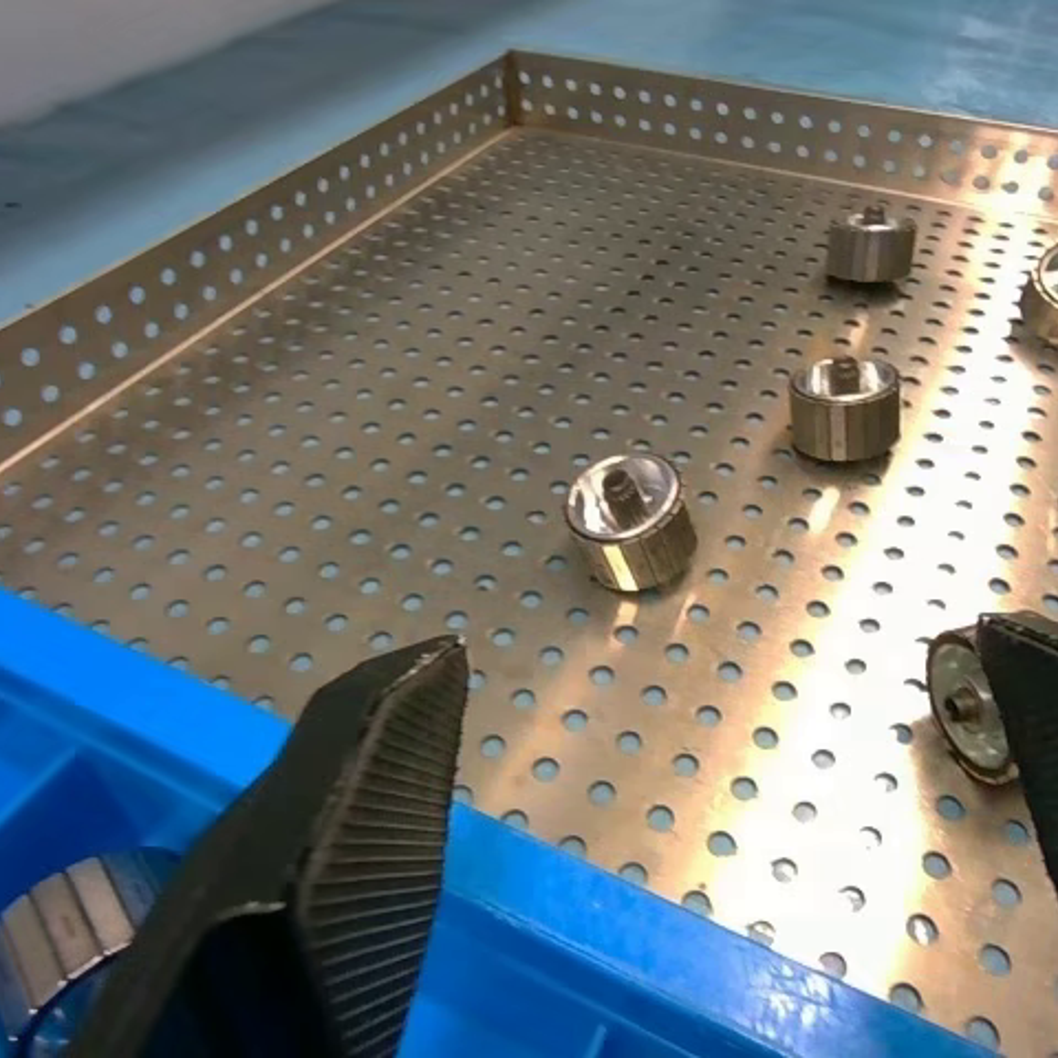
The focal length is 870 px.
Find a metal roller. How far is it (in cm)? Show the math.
Location: (627, 516)
Edge pixels: (611, 457), (647, 586)
Apparent size = sqrt((647 - 611)^2 + (586 - 457)^2) = 134 px
Real size: about 4.0 cm
Distance from the camera = focal length * real size / apparent size = 870 * 4.0 / 134 = 26.0 cm
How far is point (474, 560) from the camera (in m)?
0.262
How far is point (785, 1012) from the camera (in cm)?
12.1
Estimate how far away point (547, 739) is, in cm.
21.8
